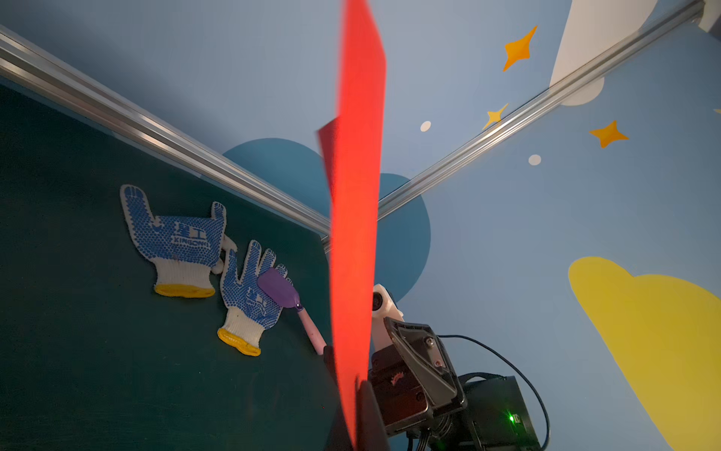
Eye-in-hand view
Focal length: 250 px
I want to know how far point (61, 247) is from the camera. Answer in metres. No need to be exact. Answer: Approximately 0.26 metres.
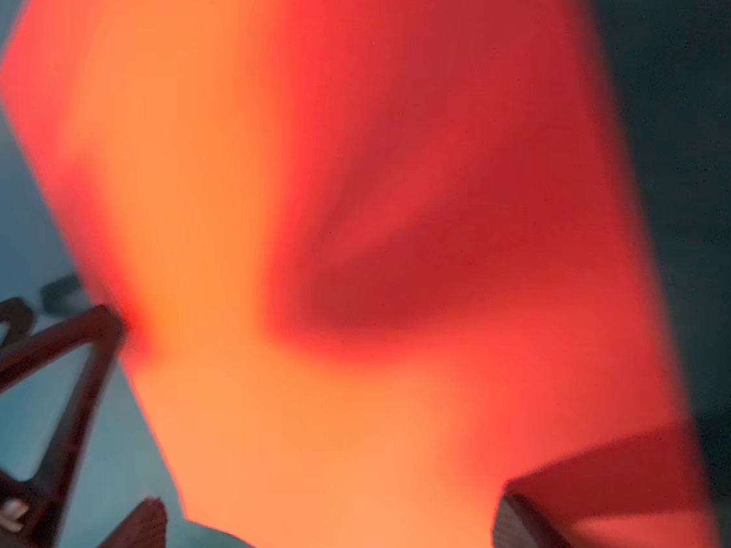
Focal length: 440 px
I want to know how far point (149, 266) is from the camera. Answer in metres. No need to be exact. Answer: Approximately 0.13 metres.
